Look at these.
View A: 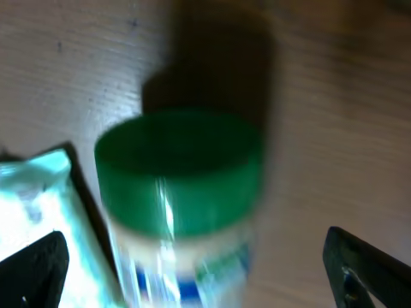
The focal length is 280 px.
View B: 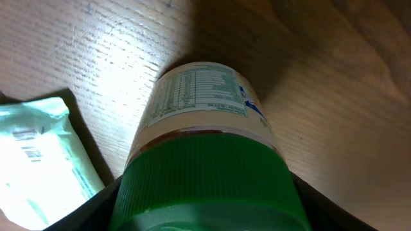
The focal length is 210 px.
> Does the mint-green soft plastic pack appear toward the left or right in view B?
Left
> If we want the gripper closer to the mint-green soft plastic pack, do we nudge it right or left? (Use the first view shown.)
Left
